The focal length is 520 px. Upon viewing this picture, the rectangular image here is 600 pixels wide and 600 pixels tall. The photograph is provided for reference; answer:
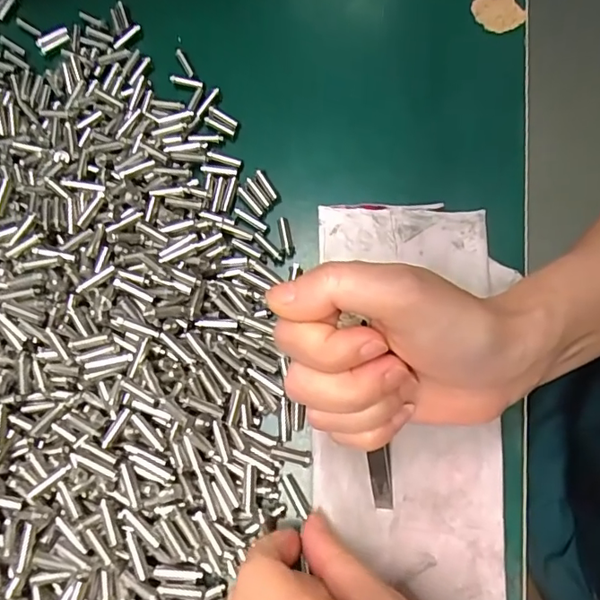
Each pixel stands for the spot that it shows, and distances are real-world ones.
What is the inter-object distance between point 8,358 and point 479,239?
0.24 meters

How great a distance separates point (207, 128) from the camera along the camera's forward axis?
0.30 metres

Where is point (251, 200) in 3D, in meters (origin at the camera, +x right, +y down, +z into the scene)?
(-0.027, -0.055, 0.286)

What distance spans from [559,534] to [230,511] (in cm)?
23.5

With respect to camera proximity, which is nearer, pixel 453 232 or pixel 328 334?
pixel 328 334

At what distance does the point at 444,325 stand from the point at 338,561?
4.27 inches

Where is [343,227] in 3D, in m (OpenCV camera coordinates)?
(0.024, -0.039, 0.277)

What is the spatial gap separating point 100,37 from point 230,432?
0.842 feet

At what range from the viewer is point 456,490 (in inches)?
9.37

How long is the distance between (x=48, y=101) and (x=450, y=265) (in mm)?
252

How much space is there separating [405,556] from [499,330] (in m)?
0.12

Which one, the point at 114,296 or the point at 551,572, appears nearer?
the point at 114,296

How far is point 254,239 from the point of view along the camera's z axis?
281 millimetres

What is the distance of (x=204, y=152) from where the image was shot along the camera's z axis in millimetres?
291

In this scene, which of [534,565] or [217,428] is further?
[534,565]

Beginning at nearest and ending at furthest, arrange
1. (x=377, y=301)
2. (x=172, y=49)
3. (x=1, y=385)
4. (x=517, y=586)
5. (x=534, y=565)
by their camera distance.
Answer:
(x=377, y=301) < (x=517, y=586) < (x=1, y=385) < (x=172, y=49) < (x=534, y=565)

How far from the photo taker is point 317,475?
9.57 inches

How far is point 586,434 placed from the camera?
27.4cm

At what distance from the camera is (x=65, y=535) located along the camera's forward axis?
9.17 inches

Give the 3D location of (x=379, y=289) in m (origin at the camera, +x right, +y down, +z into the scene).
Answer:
(0.028, -0.004, 0.179)

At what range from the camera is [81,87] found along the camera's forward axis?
0.31 metres

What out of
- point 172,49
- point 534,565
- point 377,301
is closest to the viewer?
point 377,301

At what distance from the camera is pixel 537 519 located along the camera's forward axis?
347 millimetres
